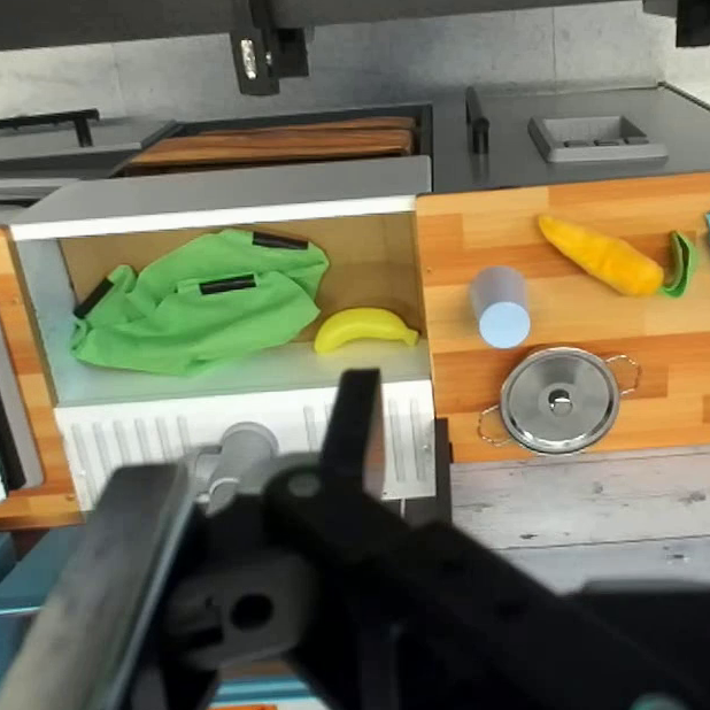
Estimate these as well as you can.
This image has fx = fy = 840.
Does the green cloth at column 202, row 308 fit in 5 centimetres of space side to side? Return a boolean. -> False
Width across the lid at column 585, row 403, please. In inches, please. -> 3.7 inches
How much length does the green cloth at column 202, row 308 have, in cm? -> 25.3 centimetres
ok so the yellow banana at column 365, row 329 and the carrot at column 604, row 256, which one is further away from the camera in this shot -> The yellow banana
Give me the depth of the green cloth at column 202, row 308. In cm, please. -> 77.2 centimetres
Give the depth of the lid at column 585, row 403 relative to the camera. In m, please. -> 0.709 metres
